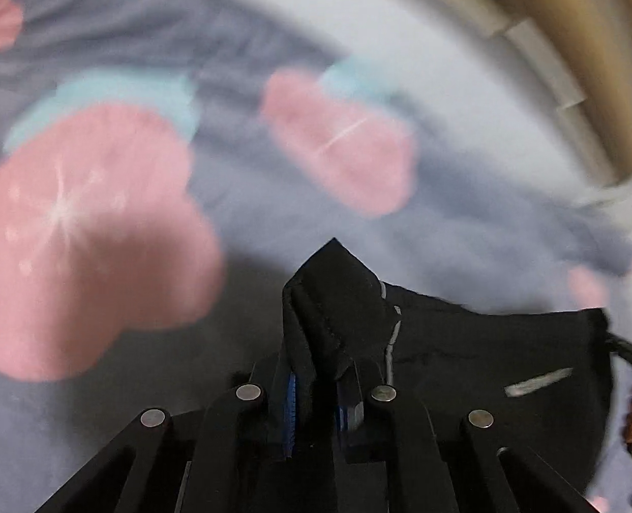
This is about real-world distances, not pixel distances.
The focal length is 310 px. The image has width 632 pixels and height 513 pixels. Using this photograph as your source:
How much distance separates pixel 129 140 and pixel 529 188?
798 mm

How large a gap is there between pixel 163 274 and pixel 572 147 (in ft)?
2.83

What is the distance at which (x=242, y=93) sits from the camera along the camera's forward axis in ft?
1.03

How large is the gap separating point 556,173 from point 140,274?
2.983 ft

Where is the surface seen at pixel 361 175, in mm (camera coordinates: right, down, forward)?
(54, -96, 363)

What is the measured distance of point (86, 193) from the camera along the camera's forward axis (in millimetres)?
190

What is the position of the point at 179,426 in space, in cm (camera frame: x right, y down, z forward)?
(-3.6, 4.4, 6.7)

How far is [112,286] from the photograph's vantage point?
6.93 inches

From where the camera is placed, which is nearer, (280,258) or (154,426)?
(154,426)

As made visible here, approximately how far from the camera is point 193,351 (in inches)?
7.32

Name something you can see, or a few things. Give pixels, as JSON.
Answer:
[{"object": "black garment", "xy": [478, 348]}]

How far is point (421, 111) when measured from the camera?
49.2cm

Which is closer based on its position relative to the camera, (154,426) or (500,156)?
(154,426)

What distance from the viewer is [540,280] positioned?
1.650 feet

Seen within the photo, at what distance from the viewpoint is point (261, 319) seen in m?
0.22

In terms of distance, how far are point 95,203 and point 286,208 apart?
166 mm

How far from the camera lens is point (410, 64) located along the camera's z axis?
0.43 metres

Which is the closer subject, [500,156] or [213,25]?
[213,25]
